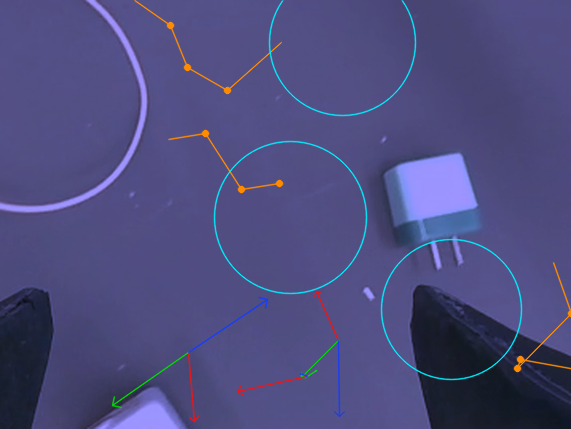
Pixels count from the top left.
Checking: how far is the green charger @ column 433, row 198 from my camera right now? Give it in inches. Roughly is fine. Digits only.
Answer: 14
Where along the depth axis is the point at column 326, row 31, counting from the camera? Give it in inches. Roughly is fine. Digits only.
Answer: 15
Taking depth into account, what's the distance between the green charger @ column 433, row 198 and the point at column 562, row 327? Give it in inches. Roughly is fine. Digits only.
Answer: 5
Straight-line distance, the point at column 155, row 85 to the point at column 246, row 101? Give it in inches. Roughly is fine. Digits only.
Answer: 2
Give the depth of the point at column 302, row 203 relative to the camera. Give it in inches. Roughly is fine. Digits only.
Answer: 14
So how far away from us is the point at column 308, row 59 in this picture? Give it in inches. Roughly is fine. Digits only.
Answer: 15
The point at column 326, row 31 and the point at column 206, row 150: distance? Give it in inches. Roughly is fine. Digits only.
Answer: 4
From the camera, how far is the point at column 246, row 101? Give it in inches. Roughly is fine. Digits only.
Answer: 14
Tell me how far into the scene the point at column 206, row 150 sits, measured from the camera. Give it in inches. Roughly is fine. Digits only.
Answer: 14
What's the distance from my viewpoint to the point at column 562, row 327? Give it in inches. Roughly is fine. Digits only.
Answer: 15
